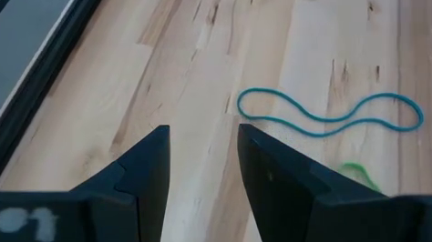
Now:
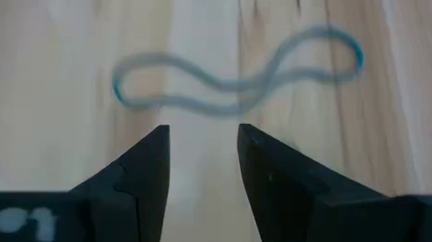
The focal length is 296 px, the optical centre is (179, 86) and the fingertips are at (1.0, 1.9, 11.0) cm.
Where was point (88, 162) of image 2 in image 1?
[210, 152]
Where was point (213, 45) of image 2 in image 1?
[310, 89]
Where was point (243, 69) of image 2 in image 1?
[330, 109]
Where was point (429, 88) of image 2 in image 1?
out of view
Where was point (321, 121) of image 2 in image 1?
[384, 155]
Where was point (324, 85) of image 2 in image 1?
[390, 131]
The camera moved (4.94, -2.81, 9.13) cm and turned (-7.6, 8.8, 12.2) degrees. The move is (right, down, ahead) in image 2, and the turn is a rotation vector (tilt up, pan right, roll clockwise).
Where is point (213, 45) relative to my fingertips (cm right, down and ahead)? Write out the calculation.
Match in image 1: (310, 89)
Lens distortion: small
Without the rotation = (310, 89) rotated by (7.6, -8.8, -12.2) degrees = (254, 29)
Parallax in x = 254 - 213 = 41 px
Pixels from centre = 254 - 179 = 75 px
Depth = (focal length * move right - pixels from centre * move ahead) / parallax = (296 * 4.94 - 75 * 9.13) / 41 = (1462.24 - 684.75) / 41 = 777.49 / 41 = 19.0 cm
Right of the camera = (x - centre x) * depth / focal length = (213 - 179) * 19.0 / 296 = 2.2 cm
Down from the camera = (y - centre y) * depth / focal length = (45 - 86) * 19.0 / 296 = -2.6 cm
From the fingertips = (right, down, depth) - fingertips = (2.2, -2.6, 19.0) - (1.0, 1.9, 11.0) = (1.2, -4.5, 8.0) cm
Is that point where the fingertips would close? no
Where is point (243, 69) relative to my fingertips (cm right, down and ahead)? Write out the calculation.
Match in image 1: (330, 109)
Lens distortion: small
Without the rotation = (330, 109) rotated by (7.6, -8.8, -12.2) degrees = (275, 44)
Parallax in x = 275 - 243 = 32 px
Pixels from centre = 275 - 179 = 96 px
Depth = (focal length * move right - pixels from centre * move ahead) / parallax = (296 * 4.94 - 96 * 9.13) / 32 = (1462.24 - 876.48) / 32 = 585.76 / 32 = 18.3 cm
Right of the camera = (x - centre x) * depth / focal length = (243 - 179) * 18.3 / 296 = 4.0 cm
Down from the camera = (y - centre y) * depth / focal length = (69 - 86) * 18.3 / 296 = -1.1 cm
From the fingertips = (right, down, depth) - fingertips = (4.0, -1.1, 18.3) - (1.0, 1.9, 11.0) = (3.0, -3.0, 7.3) cm
Is that point where the fingertips would close? no
